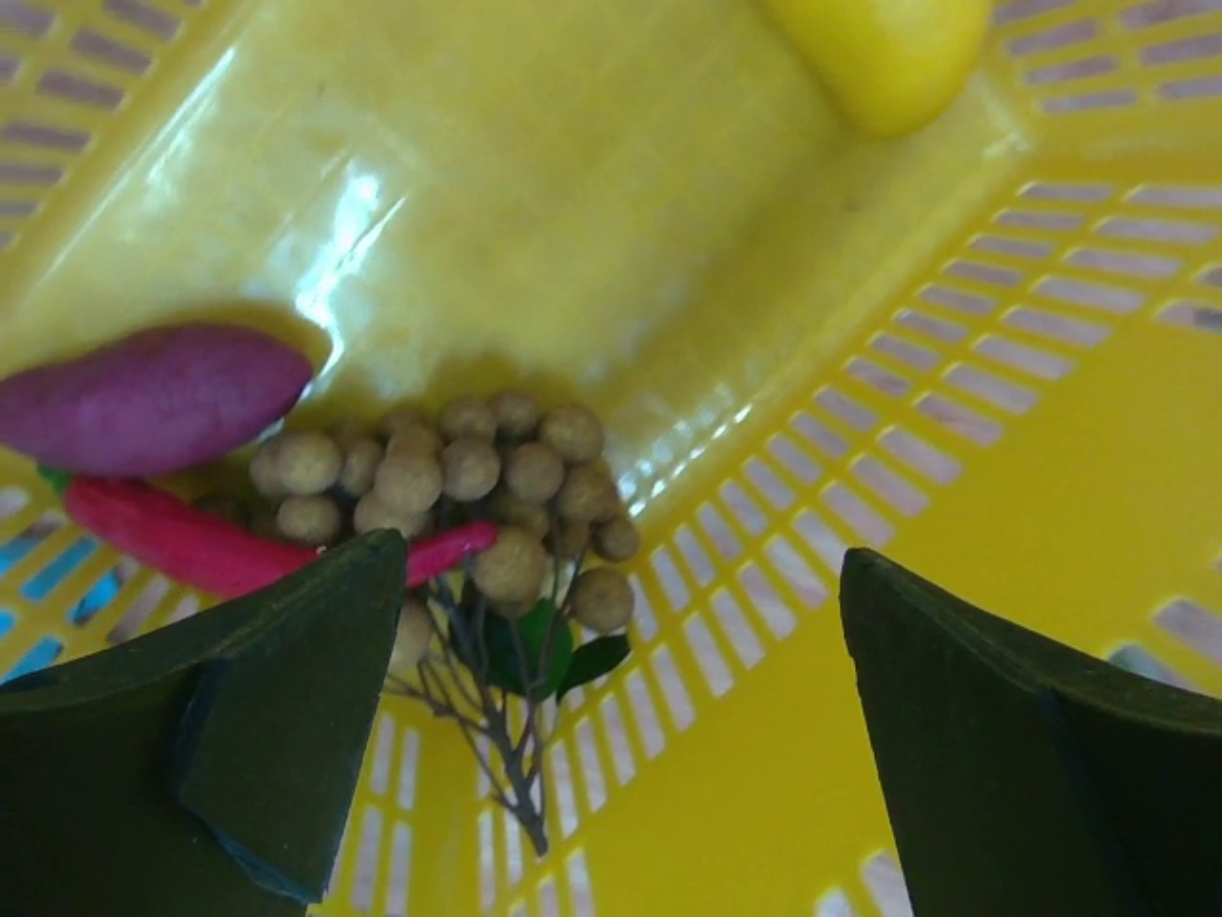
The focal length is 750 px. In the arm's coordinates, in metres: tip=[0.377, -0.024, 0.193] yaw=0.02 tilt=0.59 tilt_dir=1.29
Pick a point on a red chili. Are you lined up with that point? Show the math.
Red chili: pixel (205, 553)
Where the gripper would land: (545, 382)
Gap right in the image ≈ -0.120 m
Gap up in the image ≈ -0.044 m
Image right, in the arm's axes = (cos(yaw), sin(yaw)) = (cos(0.02), sin(0.02)) = (1.000, 0.020)
Image up, in the arm's axes = (-sin(yaw), cos(yaw)) = (-0.020, 1.000)
Move = gap right * image right + gap up * image up = -0.120 * (1.000, 0.020) + (-0.044) * (-0.020, 1.000) = (-0.119, -0.046) m
New position = tip + move = (0.377, -0.024) + (-0.119, -0.046) = (0.258, -0.070) m
Distance to move = sqrt((-0.119)^2 + (-0.046)^2) = 0.128 m
Lined up (within 0.02 m)? 0.128 >= 0.02, so no
